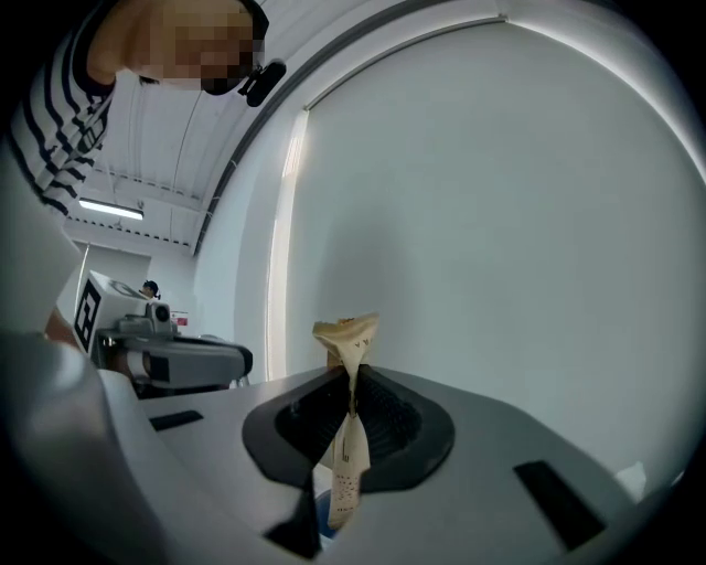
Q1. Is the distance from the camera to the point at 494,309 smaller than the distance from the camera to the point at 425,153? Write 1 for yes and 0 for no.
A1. 1

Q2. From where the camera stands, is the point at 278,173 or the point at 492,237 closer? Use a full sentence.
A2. From the camera's viewpoint, the closer of the point at 278,173 and the point at 492,237 is the point at 492,237.

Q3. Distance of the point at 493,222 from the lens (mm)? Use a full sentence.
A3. The point at 493,222 lies at roughly 249 millimetres from the camera.

